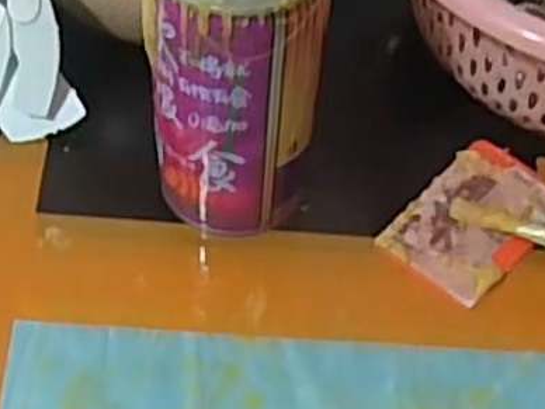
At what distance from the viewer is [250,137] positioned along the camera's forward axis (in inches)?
13.51

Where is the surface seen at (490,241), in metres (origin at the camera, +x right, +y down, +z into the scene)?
(0.091, 0.016, 0.391)

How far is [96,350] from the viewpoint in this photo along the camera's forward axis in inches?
13.92

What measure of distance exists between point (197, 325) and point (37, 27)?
0.151 metres

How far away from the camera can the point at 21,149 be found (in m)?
0.413

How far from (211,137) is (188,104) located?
1.6cm

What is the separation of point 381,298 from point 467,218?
5.3 centimetres

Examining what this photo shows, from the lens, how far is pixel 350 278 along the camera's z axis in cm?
37.9

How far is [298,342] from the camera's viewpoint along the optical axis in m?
0.362

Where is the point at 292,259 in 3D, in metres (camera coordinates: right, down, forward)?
(0.008, 0.023, 0.383)

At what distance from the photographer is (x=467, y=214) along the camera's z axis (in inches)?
15.49

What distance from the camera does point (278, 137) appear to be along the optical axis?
350 millimetres

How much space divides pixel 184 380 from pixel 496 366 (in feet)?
0.398

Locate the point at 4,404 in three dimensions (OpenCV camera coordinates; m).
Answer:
(-0.101, 0.075, 0.336)

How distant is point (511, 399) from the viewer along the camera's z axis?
350 mm

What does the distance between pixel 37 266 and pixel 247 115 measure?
0.373 ft

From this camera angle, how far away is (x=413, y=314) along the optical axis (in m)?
0.370

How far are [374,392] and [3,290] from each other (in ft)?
0.507
